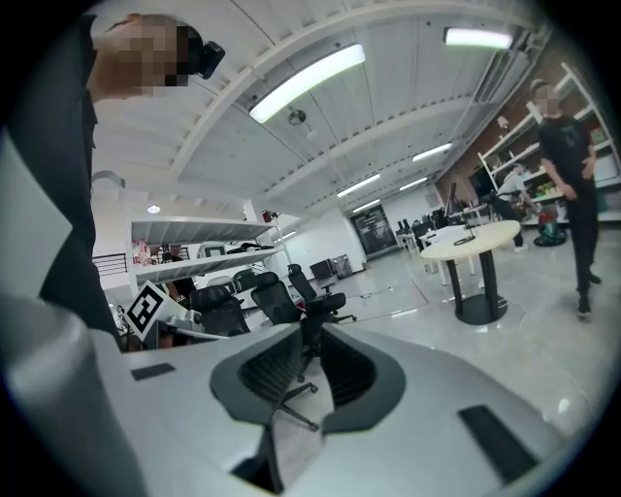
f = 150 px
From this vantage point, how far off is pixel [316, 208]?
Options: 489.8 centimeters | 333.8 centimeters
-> 489.8 centimeters
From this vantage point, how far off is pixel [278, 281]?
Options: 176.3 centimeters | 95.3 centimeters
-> 176.3 centimeters
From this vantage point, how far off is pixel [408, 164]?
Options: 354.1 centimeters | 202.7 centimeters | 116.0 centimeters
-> 354.1 centimeters
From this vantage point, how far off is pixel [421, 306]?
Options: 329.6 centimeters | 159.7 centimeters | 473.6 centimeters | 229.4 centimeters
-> 159.7 centimeters
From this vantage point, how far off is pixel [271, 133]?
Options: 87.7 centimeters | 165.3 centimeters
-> 165.3 centimeters
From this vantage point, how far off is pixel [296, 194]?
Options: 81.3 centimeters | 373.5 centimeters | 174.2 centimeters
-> 373.5 centimeters
